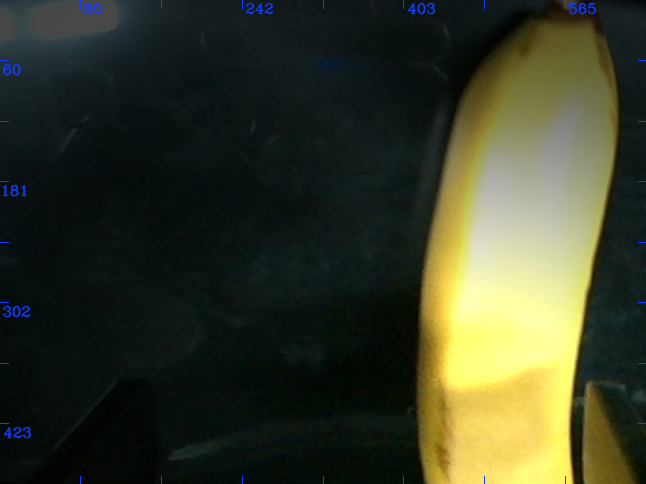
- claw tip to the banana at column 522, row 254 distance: 52mm.
